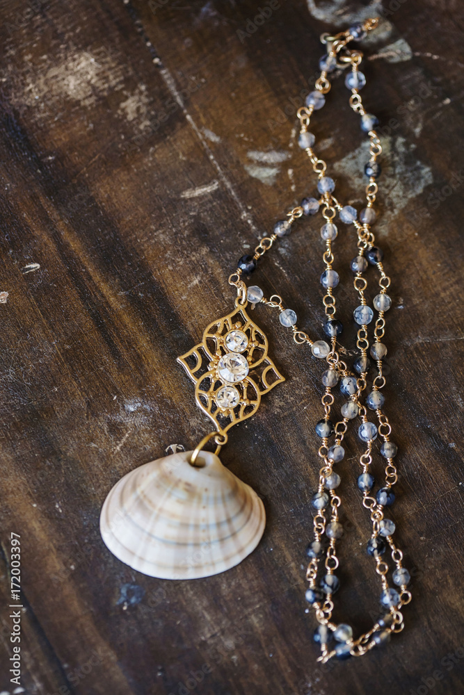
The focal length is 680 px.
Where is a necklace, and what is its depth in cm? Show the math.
Location: (232, 388)
Endpoints: (236, 563), (368, 23)
Size in pixels = √((368 − 236)² + (563 − 23)²) = 556 px
Physical size ≈ 18.5 cm
Distance from the camera = focal length × physical size ÷ size in pixels = 680 × 18.5 ÷ 556 = 22.6 cm
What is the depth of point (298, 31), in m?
0.268
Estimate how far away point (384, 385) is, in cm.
24.0
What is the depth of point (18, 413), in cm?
22.7
